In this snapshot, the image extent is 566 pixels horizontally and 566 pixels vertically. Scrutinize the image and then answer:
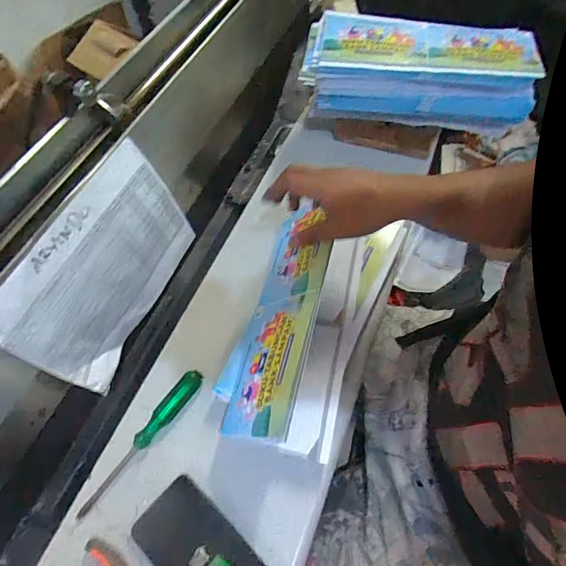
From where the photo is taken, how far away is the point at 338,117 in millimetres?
634

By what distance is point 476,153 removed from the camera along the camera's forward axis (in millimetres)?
1057

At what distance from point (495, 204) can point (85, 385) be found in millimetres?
554

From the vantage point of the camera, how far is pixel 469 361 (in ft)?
1.351

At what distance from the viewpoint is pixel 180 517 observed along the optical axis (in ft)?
1.358

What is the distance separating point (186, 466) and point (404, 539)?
262 mm

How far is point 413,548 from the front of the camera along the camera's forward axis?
0.449m

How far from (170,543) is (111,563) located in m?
0.056

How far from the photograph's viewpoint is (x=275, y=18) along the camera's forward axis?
2.555ft

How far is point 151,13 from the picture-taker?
125.7cm

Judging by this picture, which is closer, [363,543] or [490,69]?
[363,543]

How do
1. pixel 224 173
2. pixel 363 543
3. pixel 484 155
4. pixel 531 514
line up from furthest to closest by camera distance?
pixel 484 155 > pixel 224 173 > pixel 363 543 > pixel 531 514

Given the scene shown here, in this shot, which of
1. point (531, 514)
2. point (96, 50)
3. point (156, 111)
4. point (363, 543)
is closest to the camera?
point (531, 514)

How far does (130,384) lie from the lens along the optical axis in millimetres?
640

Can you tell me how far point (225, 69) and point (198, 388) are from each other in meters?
0.562

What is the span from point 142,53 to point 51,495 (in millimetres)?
626

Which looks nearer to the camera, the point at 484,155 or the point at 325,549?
the point at 325,549

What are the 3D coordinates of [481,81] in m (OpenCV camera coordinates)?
(0.276, -0.281, 0.551)

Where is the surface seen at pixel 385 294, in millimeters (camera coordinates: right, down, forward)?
(134, 16, 522)

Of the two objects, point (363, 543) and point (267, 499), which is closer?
point (267, 499)

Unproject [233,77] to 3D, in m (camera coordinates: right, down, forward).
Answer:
(-0.094, -0.389, 0.751)

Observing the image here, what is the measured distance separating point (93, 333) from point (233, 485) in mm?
270

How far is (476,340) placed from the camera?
415mm
